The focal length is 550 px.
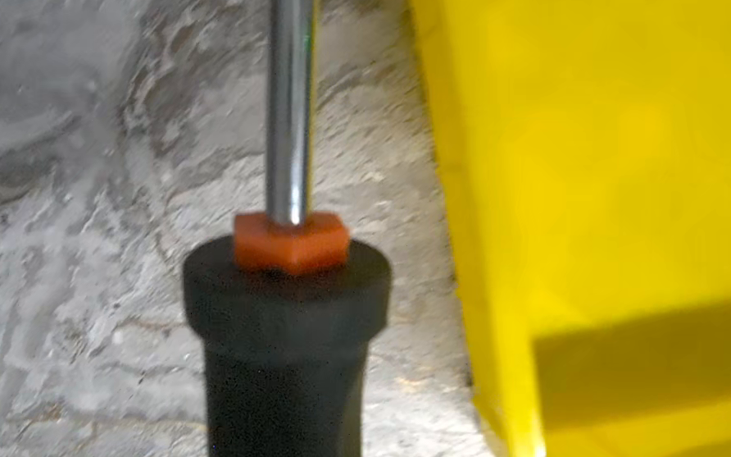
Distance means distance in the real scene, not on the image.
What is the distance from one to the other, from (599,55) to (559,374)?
0.393 feet

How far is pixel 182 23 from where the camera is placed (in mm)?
221

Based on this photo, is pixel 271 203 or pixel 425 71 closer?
pixel 271 203

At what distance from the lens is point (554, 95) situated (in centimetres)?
23.2

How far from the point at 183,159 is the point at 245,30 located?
0.180 feet

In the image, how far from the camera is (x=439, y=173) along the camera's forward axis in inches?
8.93

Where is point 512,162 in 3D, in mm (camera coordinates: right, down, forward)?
(57, -24, 231)

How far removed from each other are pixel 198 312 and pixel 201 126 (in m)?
0.174

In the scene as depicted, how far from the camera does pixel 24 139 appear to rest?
0.217m

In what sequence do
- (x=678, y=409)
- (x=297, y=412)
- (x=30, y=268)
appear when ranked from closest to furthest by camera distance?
(x=297, y=412), (x=30, y=268), (x=678, y=409)

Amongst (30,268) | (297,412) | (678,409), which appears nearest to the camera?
(297,412)

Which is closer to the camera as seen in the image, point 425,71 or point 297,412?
point 297,412

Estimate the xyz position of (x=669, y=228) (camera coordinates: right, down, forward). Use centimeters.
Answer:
(11.9, 0.1, 23.9)

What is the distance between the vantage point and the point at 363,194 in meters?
0.230

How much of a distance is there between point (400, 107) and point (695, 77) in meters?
0.114

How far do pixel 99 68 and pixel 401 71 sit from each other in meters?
0.124

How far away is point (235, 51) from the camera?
0.223 m

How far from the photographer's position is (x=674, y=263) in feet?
0.785

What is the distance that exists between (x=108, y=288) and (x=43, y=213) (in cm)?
4.0

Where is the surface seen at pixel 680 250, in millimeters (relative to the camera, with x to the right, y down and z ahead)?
(124, 9, 239)

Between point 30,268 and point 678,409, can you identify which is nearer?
point 30,268

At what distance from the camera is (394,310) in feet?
0.765

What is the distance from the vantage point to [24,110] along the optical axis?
0.711 ft
